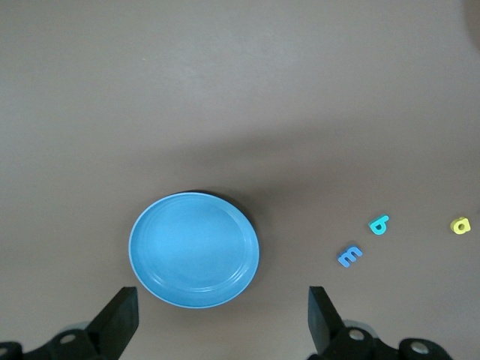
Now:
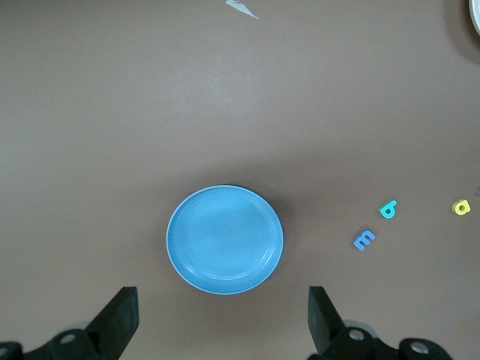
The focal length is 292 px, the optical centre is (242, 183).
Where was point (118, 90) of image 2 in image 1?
[73, 75]
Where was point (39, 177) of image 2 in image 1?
out of view
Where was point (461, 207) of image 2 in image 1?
[461, 226]
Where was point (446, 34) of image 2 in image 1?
[464, 27]
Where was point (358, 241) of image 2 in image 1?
[344, 258]
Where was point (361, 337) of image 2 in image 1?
on the gripper
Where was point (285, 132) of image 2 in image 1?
[267, 133]
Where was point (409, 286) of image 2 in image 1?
[395, 306]
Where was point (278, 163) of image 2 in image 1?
[258, 168]
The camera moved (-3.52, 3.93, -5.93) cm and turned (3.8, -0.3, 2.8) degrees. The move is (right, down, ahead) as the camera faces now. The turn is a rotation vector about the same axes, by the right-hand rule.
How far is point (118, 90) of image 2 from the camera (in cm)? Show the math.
Match in image 1: (73, 75)
Lens distortion: small
Corrected for the turn = (73, 75) rotated by (-3.8, 0.3, -2.8) degrees = (74, 105)
Parallax in x = 74 − 118 = -44 px
Pixels from centre = 74 − 242 = -168 px
Depth = (focal length × move right − pixels from centre × move ahead) ÷ parallax = (292 × (-3.52) − (-168) × (-5.93)) ÷ (-44) = (-1027.84 − 996.24) ÷ (-44) = -2024.08 ÷ (-44) = 46.0 cm
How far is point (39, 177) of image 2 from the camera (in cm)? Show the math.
Match in image 1: out of view, so can't triangulate
Depth by eye ≈ 48.5 cm
